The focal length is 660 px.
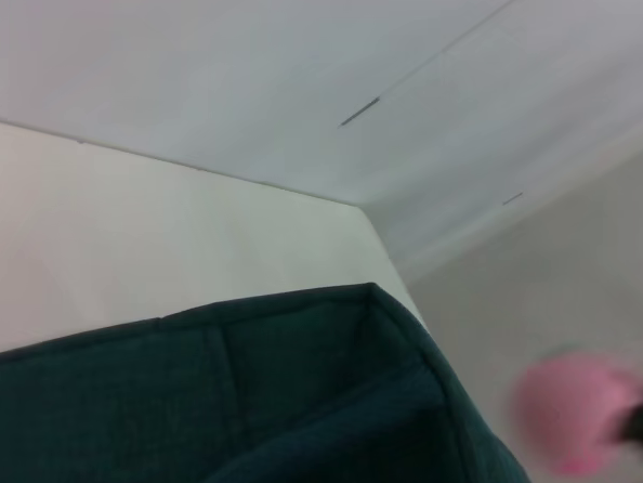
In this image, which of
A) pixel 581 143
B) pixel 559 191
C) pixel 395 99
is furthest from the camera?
pixel 559 191

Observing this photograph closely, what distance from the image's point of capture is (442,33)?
20.67 inches

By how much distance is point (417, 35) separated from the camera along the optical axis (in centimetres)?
51.0

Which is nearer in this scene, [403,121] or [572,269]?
[403,121]

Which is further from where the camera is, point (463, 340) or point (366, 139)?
point (463, 340)

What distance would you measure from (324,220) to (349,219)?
0.077 metres

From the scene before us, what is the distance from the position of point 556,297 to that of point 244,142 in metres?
1.086

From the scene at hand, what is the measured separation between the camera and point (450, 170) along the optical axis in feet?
2.910

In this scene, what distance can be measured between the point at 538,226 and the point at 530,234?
23 mm

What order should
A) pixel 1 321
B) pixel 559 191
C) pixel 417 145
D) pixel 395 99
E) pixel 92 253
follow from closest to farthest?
pixel 1 321 → pixel 92 253 → pixel 395 99 → pixel 417 145 → pixel 559 191

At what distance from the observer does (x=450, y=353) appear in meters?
1.534

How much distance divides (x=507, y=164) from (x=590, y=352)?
636mm

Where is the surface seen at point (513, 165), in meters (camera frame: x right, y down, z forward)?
(0.290, -0.115, 1.004)

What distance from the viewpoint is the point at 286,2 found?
0.406 m

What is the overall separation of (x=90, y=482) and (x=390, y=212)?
0.712 m

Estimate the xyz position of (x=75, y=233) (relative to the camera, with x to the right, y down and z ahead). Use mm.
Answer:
(-151, -5, 405)

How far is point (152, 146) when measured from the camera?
50.3 centimetres

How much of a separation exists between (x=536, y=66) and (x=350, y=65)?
256mm

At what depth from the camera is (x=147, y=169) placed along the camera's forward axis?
0.509 m

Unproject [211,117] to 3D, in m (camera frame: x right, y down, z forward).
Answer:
(-0.083, -0.094, 0.498)

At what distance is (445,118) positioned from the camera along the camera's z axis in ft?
2.293

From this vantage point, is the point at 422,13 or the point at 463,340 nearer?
the point at 422,13

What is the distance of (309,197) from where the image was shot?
0.751 m
